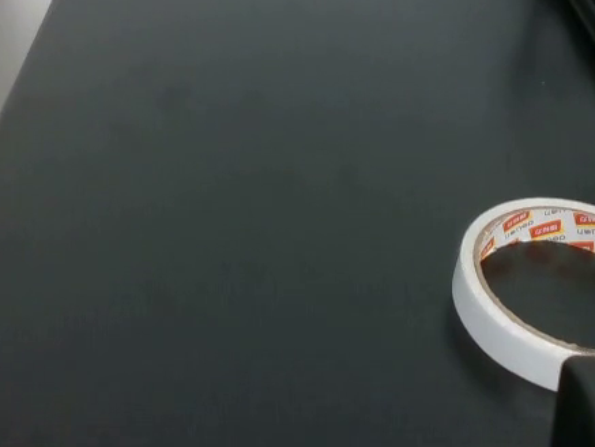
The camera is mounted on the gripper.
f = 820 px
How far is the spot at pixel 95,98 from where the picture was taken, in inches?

17.3 in, roughly.

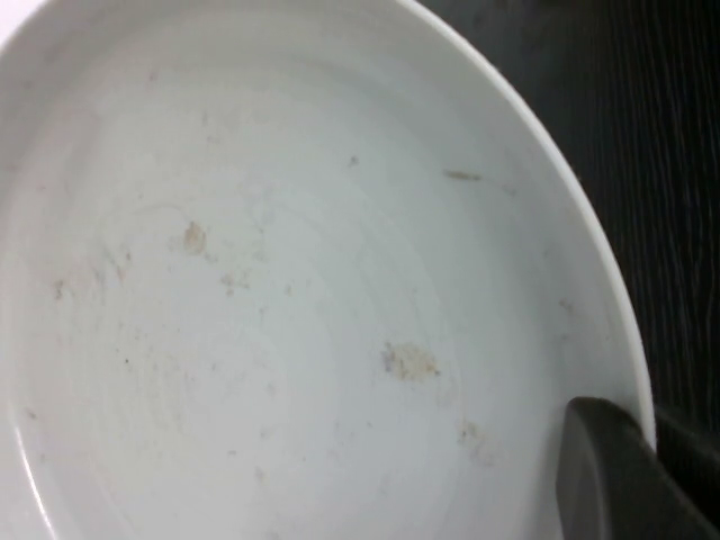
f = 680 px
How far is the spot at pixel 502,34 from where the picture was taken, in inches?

24.0 in, roughly.

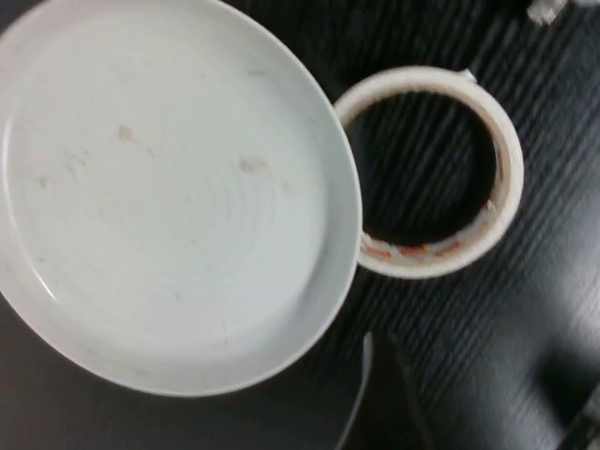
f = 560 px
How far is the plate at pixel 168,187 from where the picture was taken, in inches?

11.4 in, roughly.

